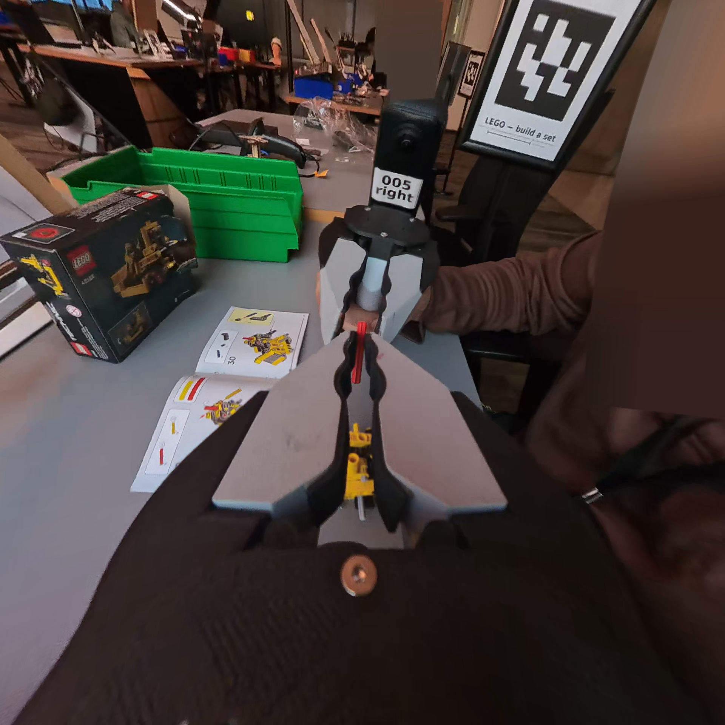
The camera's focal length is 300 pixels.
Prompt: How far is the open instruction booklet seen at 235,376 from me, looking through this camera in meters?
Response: 0.311

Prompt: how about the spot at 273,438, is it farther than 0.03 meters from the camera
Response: yes

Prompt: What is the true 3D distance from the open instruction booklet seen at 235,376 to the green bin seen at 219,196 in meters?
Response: 0.266

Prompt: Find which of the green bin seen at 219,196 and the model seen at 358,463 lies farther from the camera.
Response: green bin

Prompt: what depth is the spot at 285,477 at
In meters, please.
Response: 0.070

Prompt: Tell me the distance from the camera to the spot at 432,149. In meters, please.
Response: 0.216

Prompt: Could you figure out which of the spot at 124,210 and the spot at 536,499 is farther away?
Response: spot at 124,210

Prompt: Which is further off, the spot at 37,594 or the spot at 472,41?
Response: spot at 472,41

